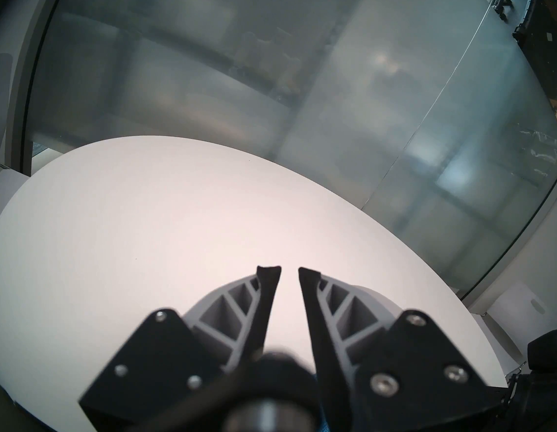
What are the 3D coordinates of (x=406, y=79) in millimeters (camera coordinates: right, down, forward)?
(470, -502, 784)

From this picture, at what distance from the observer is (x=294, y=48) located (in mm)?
710

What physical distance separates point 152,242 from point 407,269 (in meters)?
0.566

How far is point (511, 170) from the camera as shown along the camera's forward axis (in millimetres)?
1058

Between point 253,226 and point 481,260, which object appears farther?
point 481,260

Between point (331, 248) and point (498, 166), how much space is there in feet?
3.999

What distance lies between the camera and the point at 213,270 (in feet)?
0.914

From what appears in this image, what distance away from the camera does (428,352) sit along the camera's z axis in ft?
0.197

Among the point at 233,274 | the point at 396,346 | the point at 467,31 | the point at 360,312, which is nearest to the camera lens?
the point at 396,346

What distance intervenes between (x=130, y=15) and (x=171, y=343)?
3.037ft

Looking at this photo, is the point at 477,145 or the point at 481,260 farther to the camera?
the point at 481,260

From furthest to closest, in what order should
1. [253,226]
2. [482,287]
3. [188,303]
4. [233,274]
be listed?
[482,287] > [253,226] > [233,274] > [188,303]

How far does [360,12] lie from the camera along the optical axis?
2.171ft

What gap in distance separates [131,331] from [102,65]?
2.824ft

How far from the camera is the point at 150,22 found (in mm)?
609

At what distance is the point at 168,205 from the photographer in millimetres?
336

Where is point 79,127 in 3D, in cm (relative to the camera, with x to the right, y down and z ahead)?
(-70.2, -30.6, 73.5)

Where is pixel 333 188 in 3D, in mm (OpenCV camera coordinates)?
(233, -114, 993)

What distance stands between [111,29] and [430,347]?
3.230 feet

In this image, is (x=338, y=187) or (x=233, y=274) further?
(x=338, y=187)

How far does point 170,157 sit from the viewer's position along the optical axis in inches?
18.22

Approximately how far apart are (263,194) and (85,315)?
400 mm

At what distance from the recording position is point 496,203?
45.93 inches
